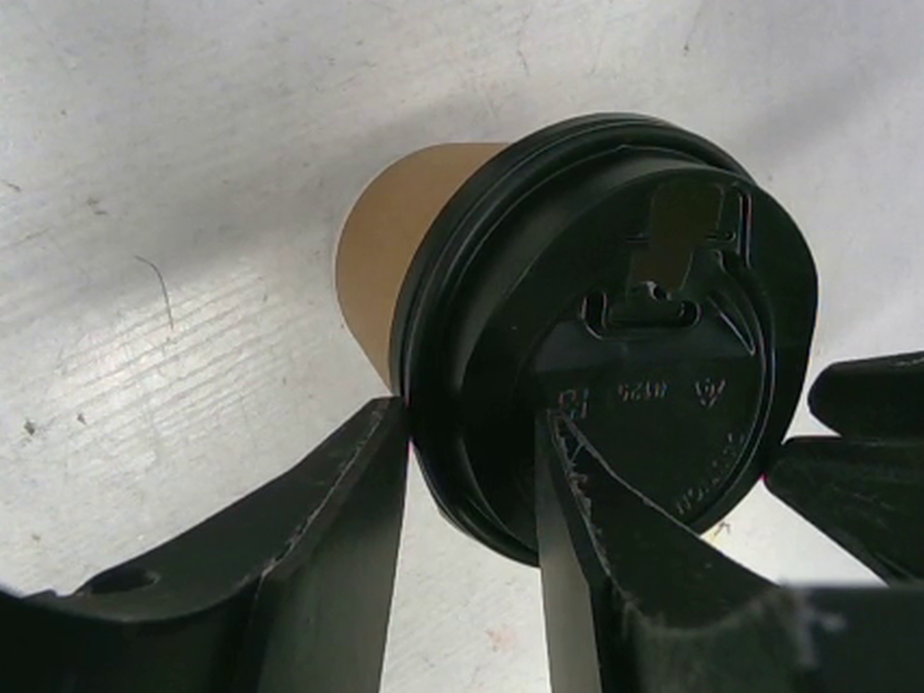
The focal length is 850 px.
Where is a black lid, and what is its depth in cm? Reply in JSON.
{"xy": [609, 278], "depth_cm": 14.8}
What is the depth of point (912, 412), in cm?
17.6
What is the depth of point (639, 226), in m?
0.145
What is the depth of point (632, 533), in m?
0.089
